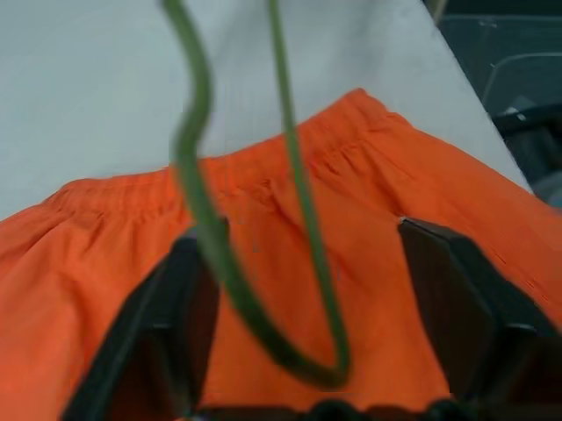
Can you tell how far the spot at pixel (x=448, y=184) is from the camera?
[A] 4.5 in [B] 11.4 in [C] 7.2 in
[C]
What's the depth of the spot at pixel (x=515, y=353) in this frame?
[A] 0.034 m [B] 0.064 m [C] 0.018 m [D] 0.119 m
[B]
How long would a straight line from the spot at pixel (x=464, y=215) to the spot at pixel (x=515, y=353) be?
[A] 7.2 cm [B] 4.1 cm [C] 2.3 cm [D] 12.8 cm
[D]
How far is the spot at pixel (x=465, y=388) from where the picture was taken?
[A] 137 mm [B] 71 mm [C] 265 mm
[B]
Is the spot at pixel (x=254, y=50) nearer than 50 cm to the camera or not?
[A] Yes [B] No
[A]
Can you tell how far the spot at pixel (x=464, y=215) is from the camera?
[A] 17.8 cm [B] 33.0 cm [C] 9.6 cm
[A]
